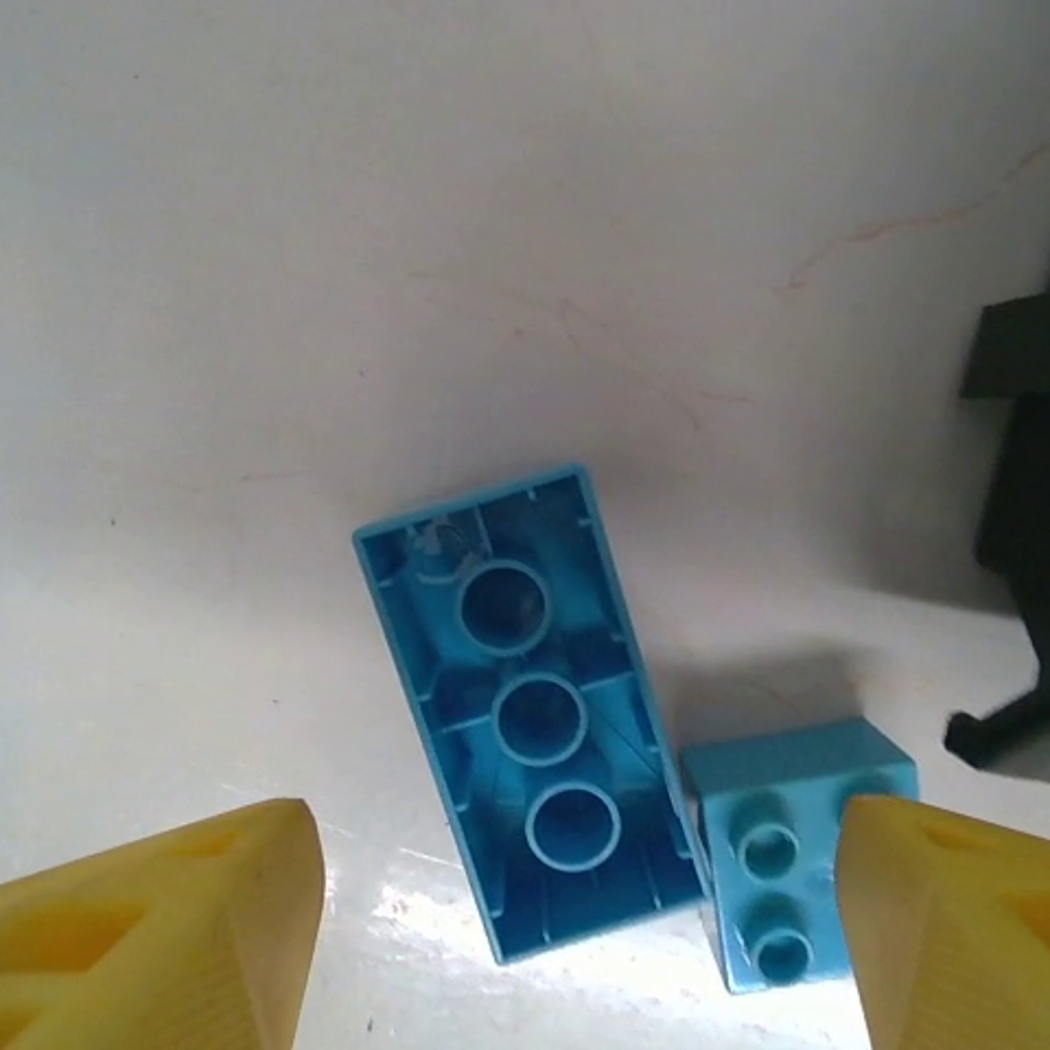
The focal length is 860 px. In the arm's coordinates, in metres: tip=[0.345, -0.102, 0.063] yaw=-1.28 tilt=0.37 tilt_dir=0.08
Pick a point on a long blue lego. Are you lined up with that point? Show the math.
Long blue lego: at (530, 799)
Where the gripper would land: (563, 770)
Error right in the picture: about -0.004 m
Error up in the picture: about -0.005 m
Picture right, in the arm's axes = (cos(yaw), sin(yaw)) = (cos(-1.28), sin(-1.28)) = (0.287, -0.958)
Picture up, in the arm's axes = (-sin(yaw), cos(yaw)) = (0.958, 0.287)
Move = error right * picture right + error up * picture up = -0.004 * (0.287, -0.958) + (-0.005) * (0.958, 0.287) = (-0.006, 0.002) m
New position = tip + move = (0.345, -0.102) + (-0.006, 0.002) = (0.339, -0.100) m
Length of the move = sqrt((-0.006)^2 + 0.002^2) = 0.006 m
Lined up (within 0.02 m)? 0.006 < 0.02, so yes
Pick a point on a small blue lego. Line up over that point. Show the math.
Small blue lego: at (792, 880)
Where the gripper would land: (563, 770)
Error right in the picture: about 0.033 m
Error up in the picture: about -0.018 m
Picture right, in the arm's axes = (cos(yaw), sin(yaw)) = (cos(-1.28), sin(-1.28)) = (0.287, -0.958)
Picture up, in the arm's axes = (-sin(yaw), cos(yaw)) = (0.958, 0.287)
Move = error right * picture right + error up * picture up = 0.033 * (0.287, -0.958) + (-0.018) * (0.958, 0.287) = (-0.008, -0.037) m
New position = tip + move = (0.345, -0.102) + (-0.008, -0.037) = (0.337, -0.139) m
Length of the move = sqrt((-0.008)^2 + (-0.037)^2) = 0.038 m
Lined up to begin with (within 0.02 m)? 0.038 >= 0.02, so no
